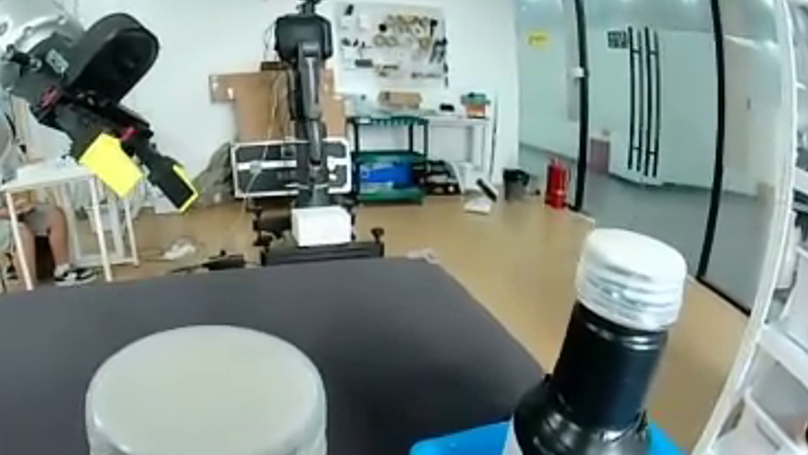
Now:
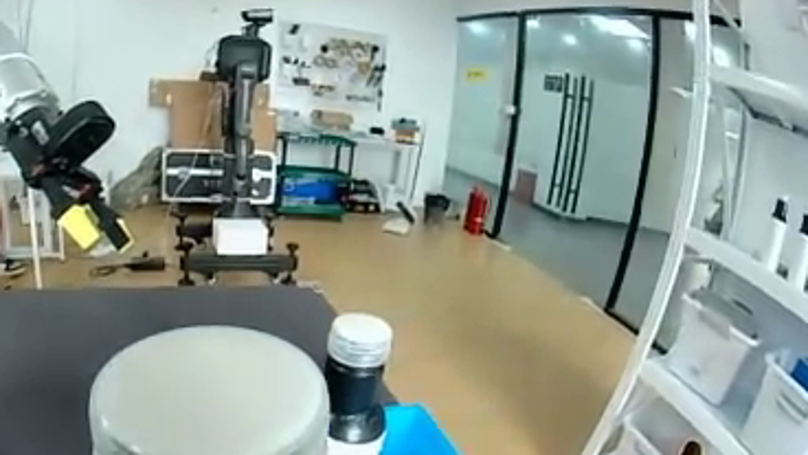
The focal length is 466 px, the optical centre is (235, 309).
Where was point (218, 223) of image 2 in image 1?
[297, 213]
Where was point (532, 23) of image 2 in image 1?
out of view
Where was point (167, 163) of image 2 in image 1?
[237, 159]
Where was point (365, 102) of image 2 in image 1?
[431, 79]
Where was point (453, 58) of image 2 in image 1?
[511, 26]
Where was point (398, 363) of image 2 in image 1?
hidden
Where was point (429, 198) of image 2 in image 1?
[507, 174]
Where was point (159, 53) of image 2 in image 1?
[214, 50]
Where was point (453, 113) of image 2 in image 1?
[520, 83]
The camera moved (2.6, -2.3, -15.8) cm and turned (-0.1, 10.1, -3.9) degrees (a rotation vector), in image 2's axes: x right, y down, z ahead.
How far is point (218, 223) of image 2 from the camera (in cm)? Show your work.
In image 1: (297, 213)
Lens distortion: small
Corrected for the turn = (297, 213) rotated by (0.1, -10.1, 3.9) degrees = (221, 215)
Shift in y = 215 - 223 = -8 px, too small to triangulate
Depth ≈ 265.6 cm
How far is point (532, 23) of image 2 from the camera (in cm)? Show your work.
In image 1: out of view, so can't triangulate
Depth ≈ 291.2 cm
